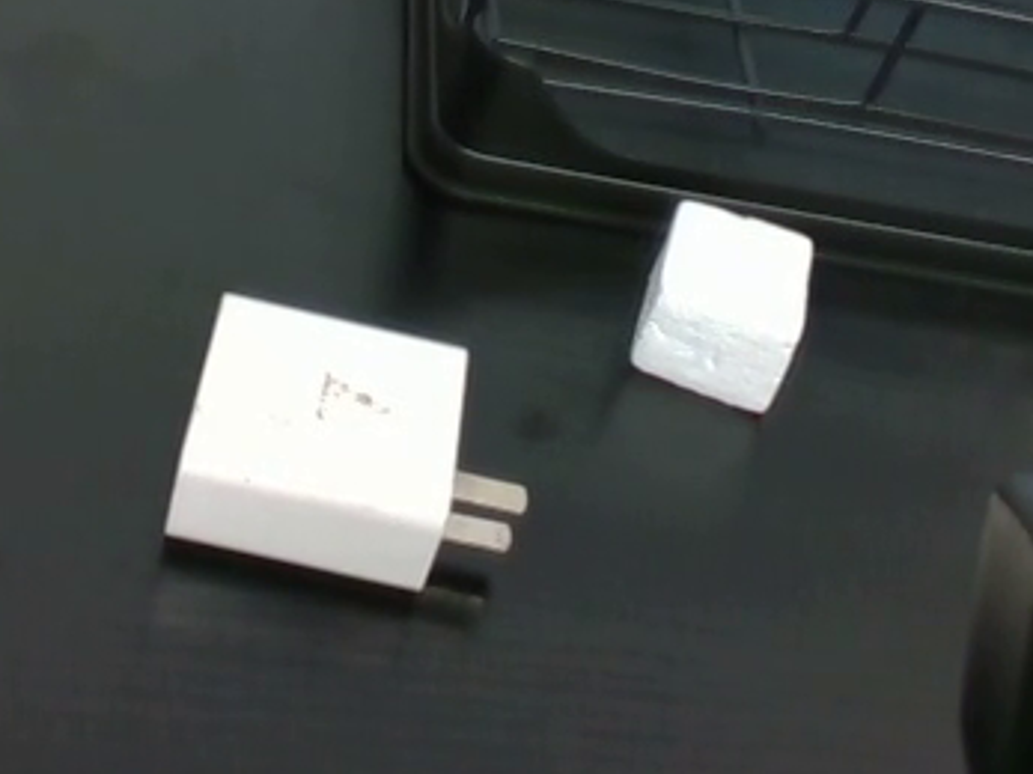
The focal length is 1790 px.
Give me the depth of the small white cube at column 724, row 305. I need it in m. Leave out the unit.
0.444
width check, the small white cube at column 724, row 305 vs 0.02 m: is it wider
Yes.
